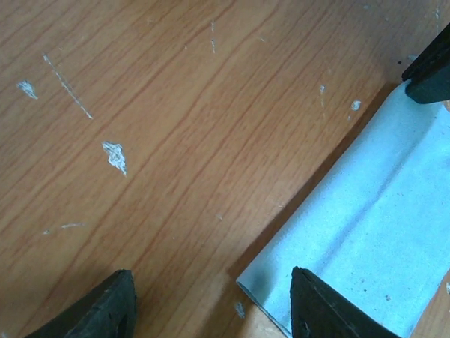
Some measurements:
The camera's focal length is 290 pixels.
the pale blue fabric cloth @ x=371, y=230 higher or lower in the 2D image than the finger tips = higher
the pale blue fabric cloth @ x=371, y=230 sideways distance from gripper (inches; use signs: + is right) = +3
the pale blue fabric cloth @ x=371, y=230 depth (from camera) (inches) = 5
